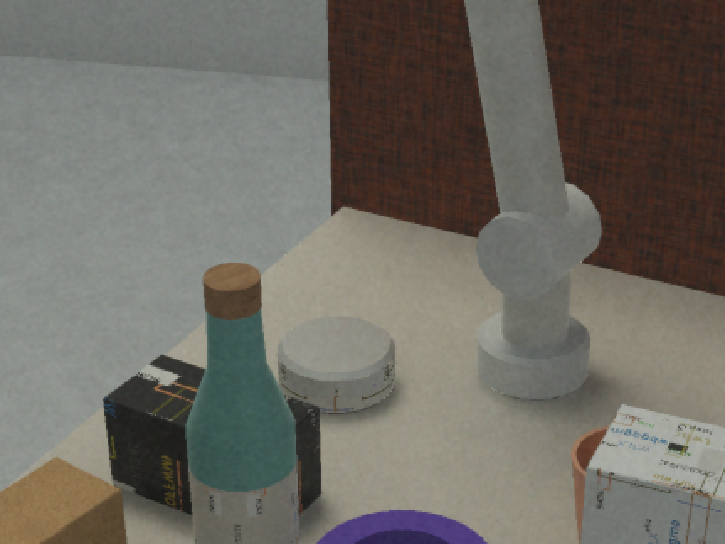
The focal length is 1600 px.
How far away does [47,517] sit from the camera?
93.0 cm

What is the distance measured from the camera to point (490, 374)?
45.05 inches

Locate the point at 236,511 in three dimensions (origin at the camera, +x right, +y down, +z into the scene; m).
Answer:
(-0.069, 0.130, 0.865)

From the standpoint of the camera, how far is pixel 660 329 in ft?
4.019

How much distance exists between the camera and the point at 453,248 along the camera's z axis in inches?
52.85

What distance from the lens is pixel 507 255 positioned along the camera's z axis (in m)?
1.098

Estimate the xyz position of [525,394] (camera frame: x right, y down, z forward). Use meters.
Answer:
(0.116, 0.087, 1.134)

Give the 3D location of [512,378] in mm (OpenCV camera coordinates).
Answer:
(106, 75, 1131)

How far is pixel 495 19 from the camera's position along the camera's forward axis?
103.9cm

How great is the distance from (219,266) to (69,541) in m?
0.208

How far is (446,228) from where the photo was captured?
136.9cm

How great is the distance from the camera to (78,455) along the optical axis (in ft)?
3.565

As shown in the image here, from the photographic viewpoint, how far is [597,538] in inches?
32.86
